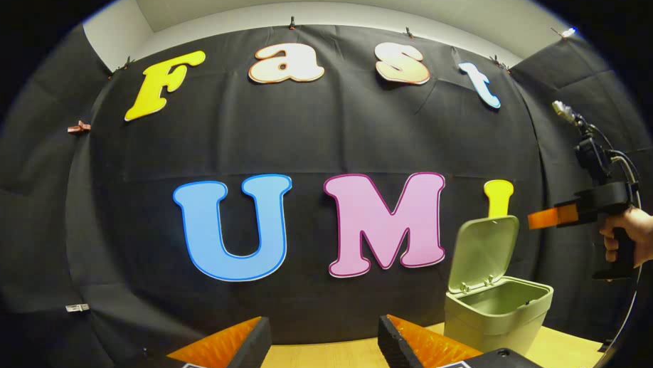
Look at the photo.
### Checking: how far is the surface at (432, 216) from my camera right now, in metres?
0.607

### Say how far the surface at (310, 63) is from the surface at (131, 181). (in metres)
0.702

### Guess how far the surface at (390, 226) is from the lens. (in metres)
0.589

